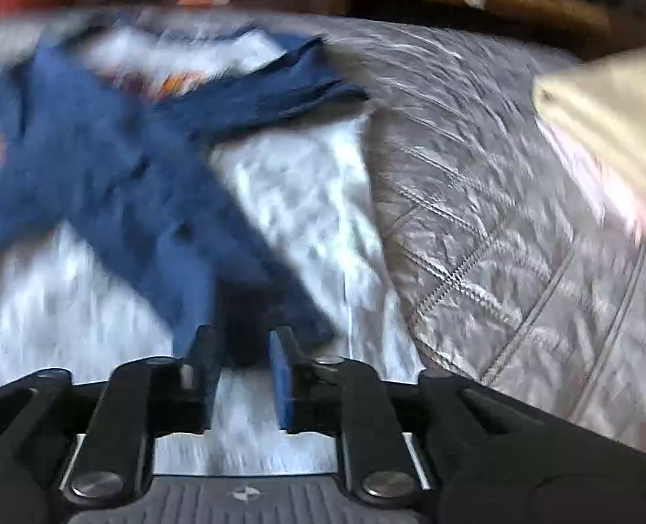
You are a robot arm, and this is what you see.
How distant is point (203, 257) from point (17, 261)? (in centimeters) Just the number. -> 10.9
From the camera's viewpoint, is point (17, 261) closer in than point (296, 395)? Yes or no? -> No.
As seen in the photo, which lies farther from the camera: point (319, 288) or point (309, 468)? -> point (319, 288)
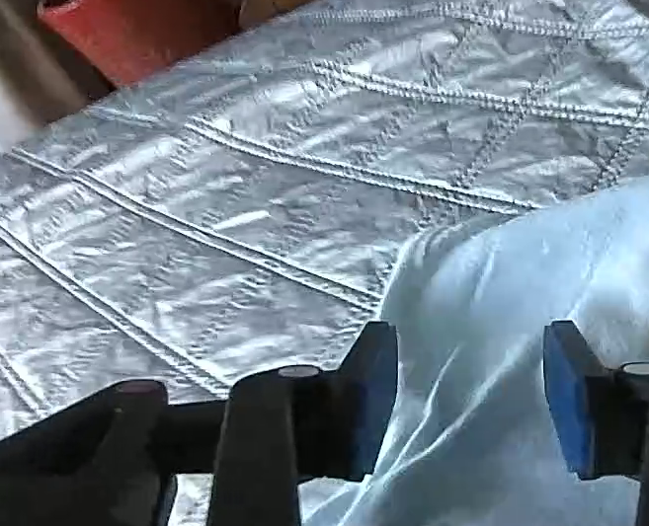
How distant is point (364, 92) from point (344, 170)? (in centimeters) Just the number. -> 5.0
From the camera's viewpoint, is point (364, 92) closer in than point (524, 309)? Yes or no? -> No.
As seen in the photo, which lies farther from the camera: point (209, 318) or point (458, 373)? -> point (209, 318)
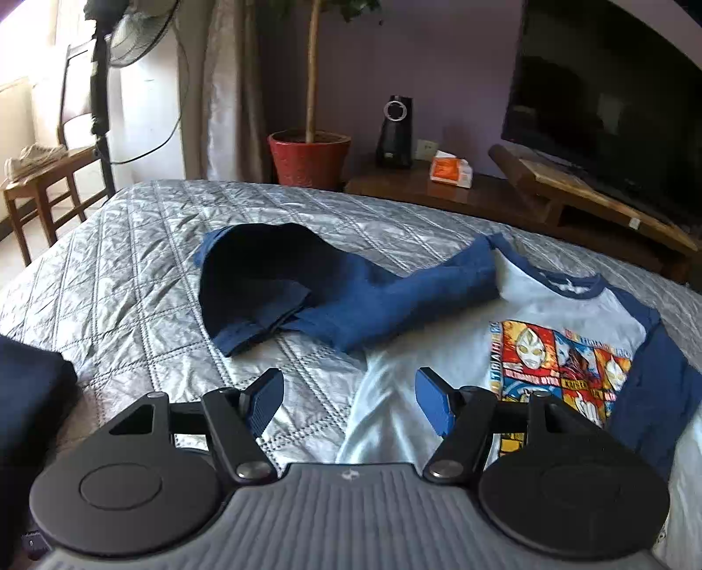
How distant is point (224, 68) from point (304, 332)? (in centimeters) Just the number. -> 95.8
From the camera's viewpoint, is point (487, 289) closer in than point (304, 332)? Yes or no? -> No.
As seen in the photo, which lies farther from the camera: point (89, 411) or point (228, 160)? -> point (228, 160)
